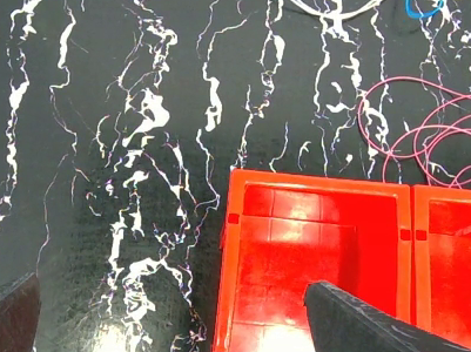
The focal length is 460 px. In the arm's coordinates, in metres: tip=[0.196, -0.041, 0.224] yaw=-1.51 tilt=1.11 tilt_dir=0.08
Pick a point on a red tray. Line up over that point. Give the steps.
Red tray: at (298, 231)
Going straight down, the gripper lands at: (187, 321)
Gap right in the picture: about 0.091 m
Gap up in the picture: about 0.073 m
Picture right, in the arm's axes = (cos(yaw), sin(yaw)) = (cos(-1.51), sin(-1.51)) = (0.061, -0.998)
Picture up, in the arm's axes = (-sin(yaw), cos(yaw)) = (0.998, 0.061)
Move = gap right * picture right + gap up * picture up = 0.091 * (0.061, -0.998) + 0.073 * (0.998, 0.061) = (0.078, -0.086) m
New position = tip + move = (0.196, -0.041) + (0.078, -0.086) = (0.274, -0.127) m
Distance to move = sqrt(0.078^2 + (-0.086)^2) = 0.116 m
Already lined up (within 0.02 m)? 0.116 >= 0.02, so no
